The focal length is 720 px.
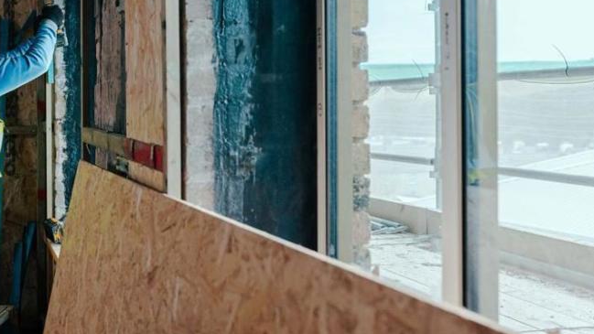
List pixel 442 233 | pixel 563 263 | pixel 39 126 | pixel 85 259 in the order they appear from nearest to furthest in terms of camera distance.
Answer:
pixel 442 233, pixel 85 259, pixel 563 263, pixel 39 126

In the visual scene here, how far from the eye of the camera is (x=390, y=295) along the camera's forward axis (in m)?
0.86

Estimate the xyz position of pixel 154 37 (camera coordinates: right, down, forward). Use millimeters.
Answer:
(-436, -395, 2148)

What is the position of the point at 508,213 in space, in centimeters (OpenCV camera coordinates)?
(41, 9, 150)

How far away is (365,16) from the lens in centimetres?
208

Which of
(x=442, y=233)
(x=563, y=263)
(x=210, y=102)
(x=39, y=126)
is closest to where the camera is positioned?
(x=442, y=233)

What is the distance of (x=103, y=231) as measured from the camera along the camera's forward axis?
233cm

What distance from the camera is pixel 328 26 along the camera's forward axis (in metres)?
2.07

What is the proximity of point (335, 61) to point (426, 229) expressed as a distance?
3.51 metres

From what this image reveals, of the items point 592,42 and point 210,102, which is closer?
point 592,42

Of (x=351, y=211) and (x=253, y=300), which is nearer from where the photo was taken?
(x=253, y=300)

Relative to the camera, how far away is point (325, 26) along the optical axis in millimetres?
2069

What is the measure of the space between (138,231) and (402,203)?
371 centimetres

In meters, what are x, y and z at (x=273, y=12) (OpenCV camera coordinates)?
(-0.07, -0.45, 2.07)

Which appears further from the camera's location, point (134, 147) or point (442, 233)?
point (134, 147)

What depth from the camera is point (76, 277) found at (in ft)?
8.34

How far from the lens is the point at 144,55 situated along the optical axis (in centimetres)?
230

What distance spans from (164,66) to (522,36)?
3.11 feet

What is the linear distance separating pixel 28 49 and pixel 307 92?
197 cm

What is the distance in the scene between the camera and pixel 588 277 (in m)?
3.25

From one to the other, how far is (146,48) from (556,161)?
125 cm

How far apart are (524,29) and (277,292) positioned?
2.65 feet

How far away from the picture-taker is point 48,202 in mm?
5222
